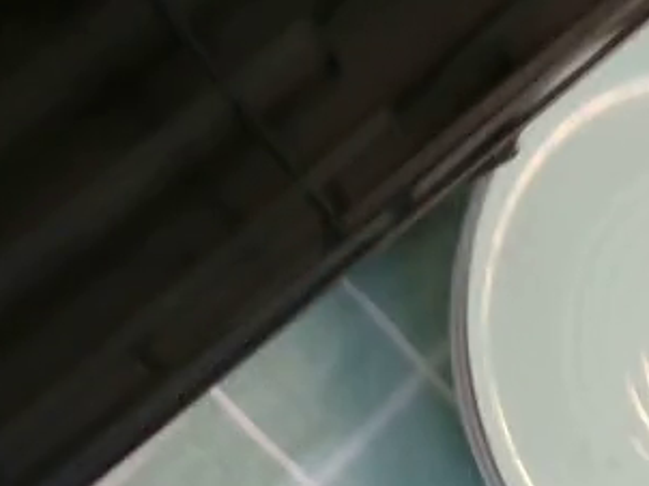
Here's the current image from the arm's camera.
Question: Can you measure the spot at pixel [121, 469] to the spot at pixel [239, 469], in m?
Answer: About 0.034 m apart.

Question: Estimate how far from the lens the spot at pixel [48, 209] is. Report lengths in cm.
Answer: It's 33.9 cm away.

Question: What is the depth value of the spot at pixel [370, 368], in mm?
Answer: Roughly 389 mm.

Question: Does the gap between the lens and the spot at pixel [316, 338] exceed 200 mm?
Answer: yes

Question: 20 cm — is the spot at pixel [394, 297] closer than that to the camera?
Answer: no

